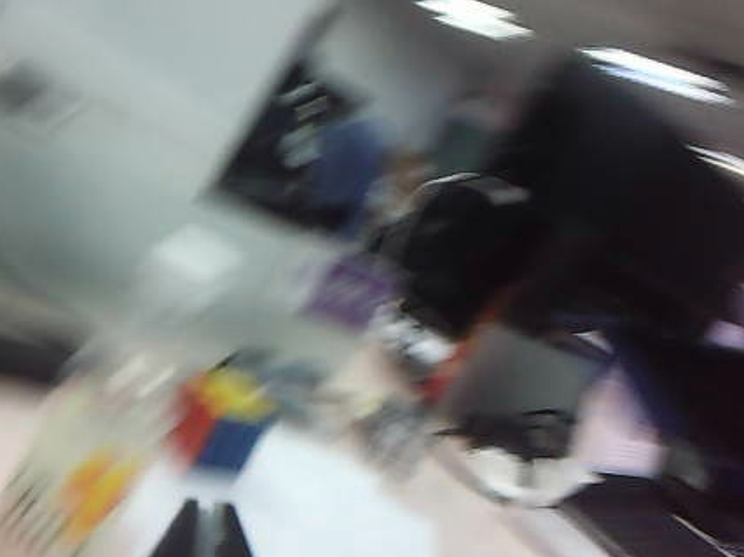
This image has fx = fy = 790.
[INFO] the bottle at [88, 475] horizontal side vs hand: left
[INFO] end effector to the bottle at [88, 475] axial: 208 mm
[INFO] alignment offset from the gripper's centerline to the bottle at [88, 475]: left: 89 mm and down: 228 mm
